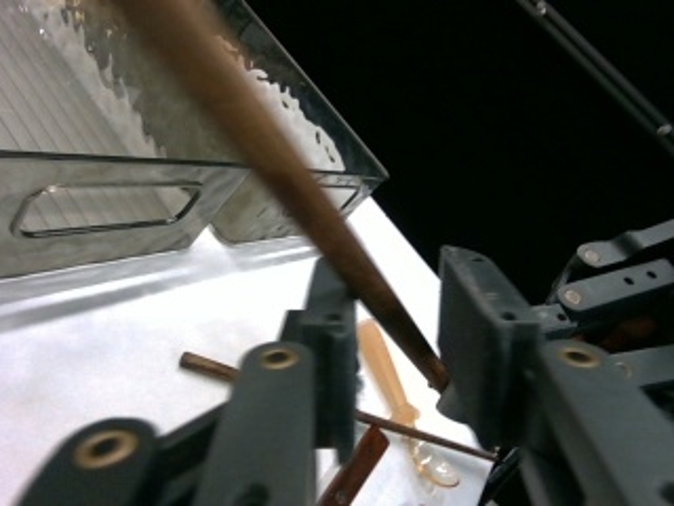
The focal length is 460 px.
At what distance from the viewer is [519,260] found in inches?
41.91

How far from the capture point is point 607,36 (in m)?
0.919

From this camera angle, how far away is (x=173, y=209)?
29.8 cm

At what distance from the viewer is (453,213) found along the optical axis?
111.3cm

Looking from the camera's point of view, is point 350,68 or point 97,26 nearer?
point 97,26

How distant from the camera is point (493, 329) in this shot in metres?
0.076

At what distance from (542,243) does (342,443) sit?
1.066 metres

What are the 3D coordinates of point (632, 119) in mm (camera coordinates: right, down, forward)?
(614, -277, 908)

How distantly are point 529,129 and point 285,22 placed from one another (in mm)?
698

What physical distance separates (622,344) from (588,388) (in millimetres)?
118

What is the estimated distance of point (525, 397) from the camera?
0.247ft

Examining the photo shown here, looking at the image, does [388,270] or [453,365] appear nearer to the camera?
[453,365]

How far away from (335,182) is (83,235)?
7.12 inches

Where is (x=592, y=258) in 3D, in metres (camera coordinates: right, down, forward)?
(0.086, 0.002, 0.149)

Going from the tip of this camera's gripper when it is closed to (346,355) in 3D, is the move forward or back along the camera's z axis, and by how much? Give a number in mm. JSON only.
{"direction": "back", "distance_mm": 36}

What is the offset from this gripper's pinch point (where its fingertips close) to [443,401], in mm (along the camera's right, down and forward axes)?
(14, 34, 12)

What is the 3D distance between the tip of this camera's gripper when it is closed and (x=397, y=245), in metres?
0.409

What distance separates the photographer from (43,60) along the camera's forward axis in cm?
31.8

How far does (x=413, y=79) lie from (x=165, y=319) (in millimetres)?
1015

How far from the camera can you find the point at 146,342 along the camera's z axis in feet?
0.753

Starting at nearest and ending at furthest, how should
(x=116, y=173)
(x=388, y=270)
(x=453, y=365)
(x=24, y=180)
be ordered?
(x=453, y=365), (x=24, y=180), (x=116, y=173), (x=388, y=270)

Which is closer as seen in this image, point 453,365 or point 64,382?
point 453,365

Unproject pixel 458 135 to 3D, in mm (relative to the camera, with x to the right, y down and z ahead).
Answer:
(292, -280, 1080)

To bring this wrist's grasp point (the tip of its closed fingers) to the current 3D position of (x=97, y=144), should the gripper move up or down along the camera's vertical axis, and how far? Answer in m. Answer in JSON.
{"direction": "up", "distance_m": 0.076}

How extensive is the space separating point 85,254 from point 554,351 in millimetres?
219

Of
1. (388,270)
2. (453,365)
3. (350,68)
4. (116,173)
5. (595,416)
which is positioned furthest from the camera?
(350,68)

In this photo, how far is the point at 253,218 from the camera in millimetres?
312
